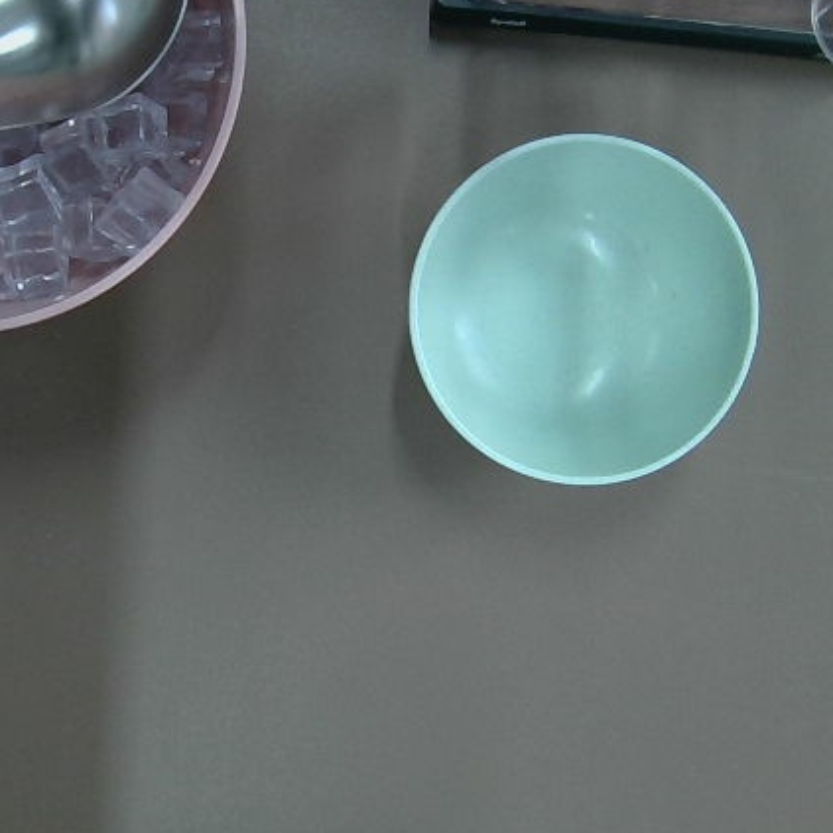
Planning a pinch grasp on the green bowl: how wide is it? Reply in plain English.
It measures about 13.4 centimetres.
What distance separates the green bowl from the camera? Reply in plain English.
Roughly 39.9 centimetres.
